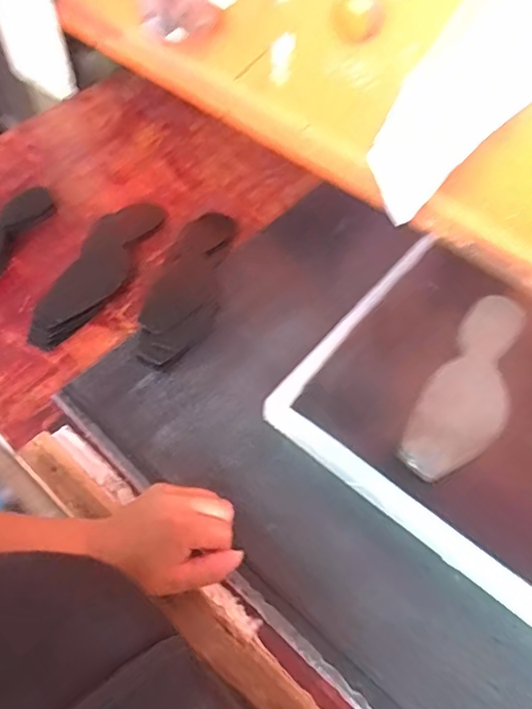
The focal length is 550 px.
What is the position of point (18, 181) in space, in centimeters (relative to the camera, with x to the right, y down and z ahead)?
(-32.2, -22.6, 70.9)

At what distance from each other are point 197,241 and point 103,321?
0.143m

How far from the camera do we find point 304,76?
0.546 m

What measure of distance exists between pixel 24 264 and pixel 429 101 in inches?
17.65

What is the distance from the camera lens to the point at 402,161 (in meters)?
0.477

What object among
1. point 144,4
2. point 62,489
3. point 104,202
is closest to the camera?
point 62,489

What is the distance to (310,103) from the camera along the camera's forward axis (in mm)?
559

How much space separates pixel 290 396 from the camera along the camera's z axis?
49.0cm

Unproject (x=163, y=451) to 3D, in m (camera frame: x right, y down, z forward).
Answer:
(-0.093, 0.088, 0.500)

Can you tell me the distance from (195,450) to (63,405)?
13.7 centimetres

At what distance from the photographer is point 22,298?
0.594 m

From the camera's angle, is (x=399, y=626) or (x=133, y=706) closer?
(x=133, y=706)

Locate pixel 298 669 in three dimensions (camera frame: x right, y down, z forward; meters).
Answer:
(0.024, 0.234, 0.416)

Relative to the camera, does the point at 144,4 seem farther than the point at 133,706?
Yes

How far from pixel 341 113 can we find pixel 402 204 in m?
0.126

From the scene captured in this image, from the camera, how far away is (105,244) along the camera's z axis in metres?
0.617

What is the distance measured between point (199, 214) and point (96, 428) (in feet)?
0.990

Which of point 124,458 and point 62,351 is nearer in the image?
point 124,458

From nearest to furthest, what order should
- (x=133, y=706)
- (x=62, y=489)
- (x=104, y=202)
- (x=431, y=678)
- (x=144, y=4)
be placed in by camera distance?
(x=133, y=706)
(x=431, y=678)
(x=62, y=489)
(x=144, y=4)
(x=104, y=202)

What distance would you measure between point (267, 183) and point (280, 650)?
20.62 inches

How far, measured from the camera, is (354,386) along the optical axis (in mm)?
510

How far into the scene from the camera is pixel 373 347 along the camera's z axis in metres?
0.531

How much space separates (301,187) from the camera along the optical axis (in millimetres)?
685
